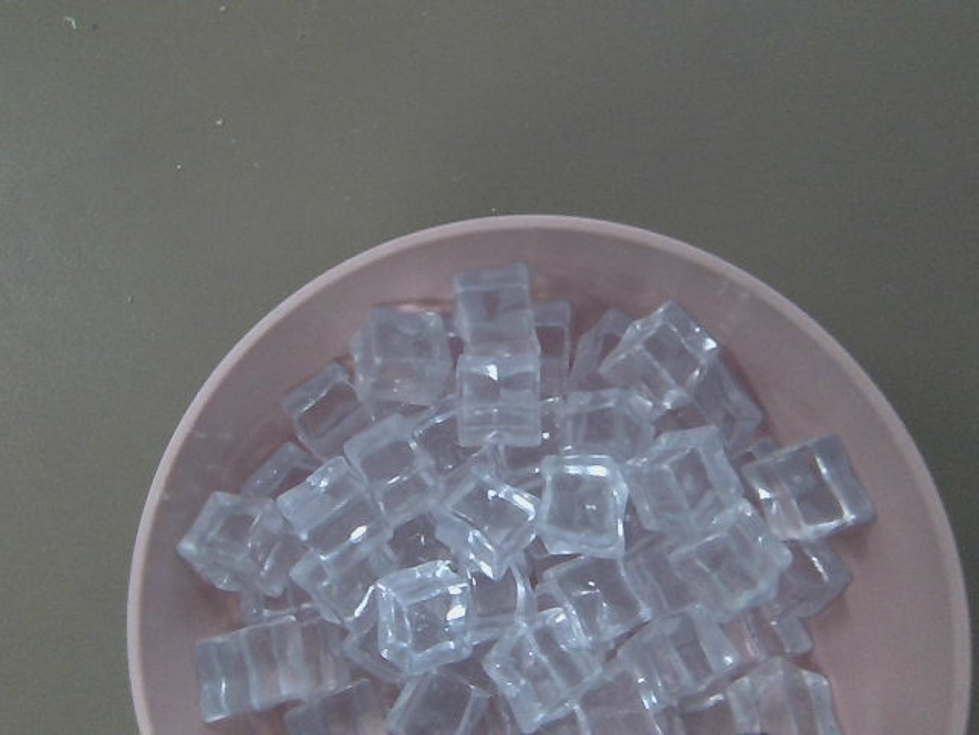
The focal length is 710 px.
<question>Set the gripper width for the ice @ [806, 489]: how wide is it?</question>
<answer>0.026 m</answer>
